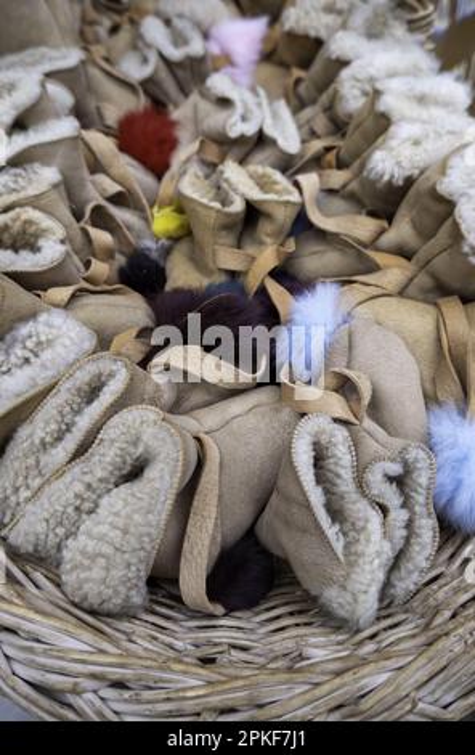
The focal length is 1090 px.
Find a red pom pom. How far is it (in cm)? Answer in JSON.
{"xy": [150, 138], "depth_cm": 72.1}
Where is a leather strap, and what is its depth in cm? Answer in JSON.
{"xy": [202, 534], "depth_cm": 51.2}
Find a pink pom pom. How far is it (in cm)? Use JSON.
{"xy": [239, 45], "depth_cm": 79.6}
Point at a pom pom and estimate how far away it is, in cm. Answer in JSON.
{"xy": [310, 331], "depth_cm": 57.4}
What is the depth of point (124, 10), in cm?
82.2
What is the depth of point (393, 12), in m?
0.766
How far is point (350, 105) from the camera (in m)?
0.704
